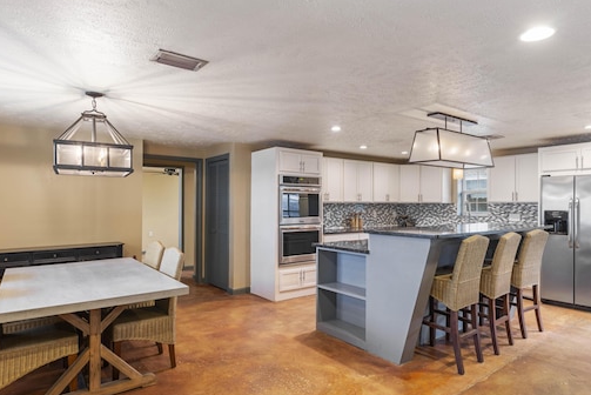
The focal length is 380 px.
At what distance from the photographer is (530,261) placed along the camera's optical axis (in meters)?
3.82

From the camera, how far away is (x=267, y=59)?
7.94 feet

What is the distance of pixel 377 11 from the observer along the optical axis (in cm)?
180

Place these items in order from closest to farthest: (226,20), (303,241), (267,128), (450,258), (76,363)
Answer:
1. (226,20)
2. (76,363)
3. (450,258)
4. (267,128)
5. (303,241)

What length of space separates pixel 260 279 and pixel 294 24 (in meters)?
4.26

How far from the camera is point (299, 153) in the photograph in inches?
219

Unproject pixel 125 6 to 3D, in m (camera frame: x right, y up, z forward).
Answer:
(-0.78, 0.87, 1.79)

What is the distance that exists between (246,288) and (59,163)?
11.6 feet

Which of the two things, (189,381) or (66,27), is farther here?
(189,381)

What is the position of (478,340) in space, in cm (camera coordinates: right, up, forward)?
(159, -123, 325)

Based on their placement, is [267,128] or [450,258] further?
[267,128]

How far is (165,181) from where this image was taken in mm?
8369

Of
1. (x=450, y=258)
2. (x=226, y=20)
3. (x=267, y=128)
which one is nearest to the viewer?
(x=226, y=20)

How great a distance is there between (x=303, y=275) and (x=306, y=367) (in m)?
2.49

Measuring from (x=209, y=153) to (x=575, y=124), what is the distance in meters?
5.02

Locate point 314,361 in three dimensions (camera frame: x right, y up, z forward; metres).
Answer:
(0.16, -1.41, 3.27)

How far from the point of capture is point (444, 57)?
2348 millimetres

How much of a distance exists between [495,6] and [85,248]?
4.70 metres

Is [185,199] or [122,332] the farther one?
[185,199]

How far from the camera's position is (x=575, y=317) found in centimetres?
445

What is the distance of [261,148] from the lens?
237 inches

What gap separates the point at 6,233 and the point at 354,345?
4.11 m

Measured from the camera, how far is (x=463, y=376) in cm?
295
